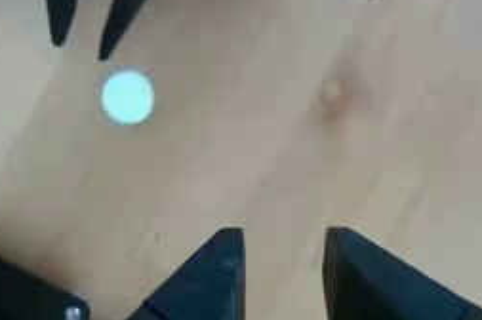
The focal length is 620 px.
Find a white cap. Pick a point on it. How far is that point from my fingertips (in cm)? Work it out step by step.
Where the fingertips would meet: pixel (277, 263), depth ≈ 11.0 cm
White cap: pixel (128, 98), depth ≈ 36.9 cm
Ahead = object depth − fingertip depth = 36.9 − 11.0 = 25.9 cm
Right of the fingertips ≈ -6.5 cm
Down from the fingertips ≈ -5.3 cm
Total distance = √(ahead² + right² + down²) = √(25.9² + (-6.5)² + (-5.3)²) = 27.2 cm
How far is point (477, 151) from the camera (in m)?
0.412
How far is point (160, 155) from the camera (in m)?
0.376
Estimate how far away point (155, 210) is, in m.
0.379
